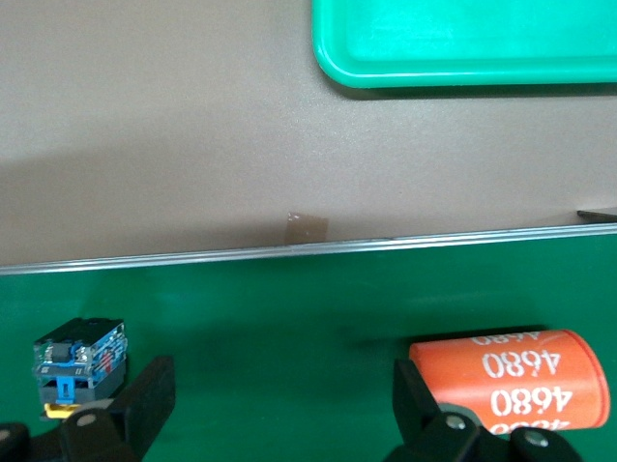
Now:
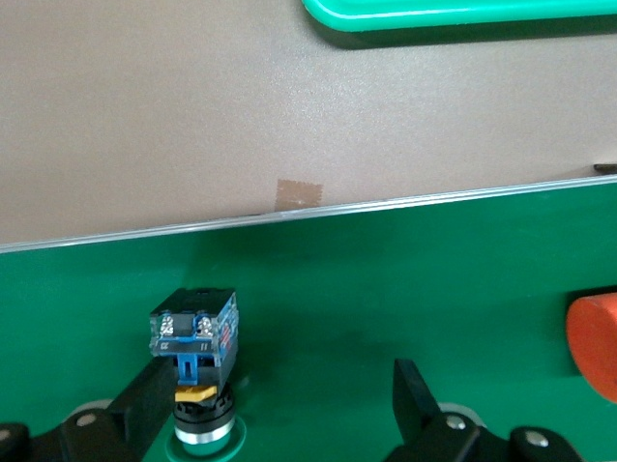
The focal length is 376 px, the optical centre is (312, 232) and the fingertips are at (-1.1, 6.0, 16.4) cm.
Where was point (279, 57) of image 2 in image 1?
[295, 104]
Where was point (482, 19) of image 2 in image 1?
[475, 82]
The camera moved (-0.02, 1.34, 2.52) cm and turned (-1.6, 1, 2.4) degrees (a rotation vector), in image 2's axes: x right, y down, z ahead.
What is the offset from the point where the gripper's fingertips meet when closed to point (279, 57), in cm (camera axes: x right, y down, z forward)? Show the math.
Same point in image 1: (295, 104)
Lens distortion: small
Without the rotation = (295, 104) rotated by (1.6, -1, -2.4) degrees = (283, 93)
Shift in y = 93 - 57 = 36 px
Pixels from centre = 93 - 232 = -139 px
Depth = (focal length × move down - pixels from centre × move ahead) / shift = (376 × 1.34 - (-139) × 2.52) / 36 = (503.84 - (-350.28)) / 36 = 854.12 / 36 = 23.7 cm
Right of the camera ≈ -2.0 cm
Down from the camera ≈ -11.2 cm
Offset = (right, down, depth) - fingertips = (-2.0, -11.2, 23.7) - (-1.1, 6.0, 16.4) = (-0.9, -17.2, 7.3) cm
Between the fingers? no
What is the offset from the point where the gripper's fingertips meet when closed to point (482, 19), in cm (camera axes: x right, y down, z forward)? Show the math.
Same point in image 1: (475, 82)
Lens distortion: small
Without the rotation = (475, 82) rotated by (1.6, -1, -2.4) degrees = (462, 64)
Shift in y = 64 - 19 = 45 px
Pixels from centre = 64 - 232 = -168 px
Depth = (focal length × move down - pixels from centre × move ahead) / shift = (376 × 1.34 - (-168) × 2.52) / 45 = (503.84 - (-423.36)) / 45 = 927.2 / 45 = 20.6 cm
Right of the camera ≈ 9.5 cm
Down from the camera ≈ -11.8 cm
Offset = (right, down, depth) - fingertips = (9.5, -11.8, 20.6) - (-1.1, 6.0, 16.4) = (10.6, -17.8, 4.2) cm
Between the fingers? no
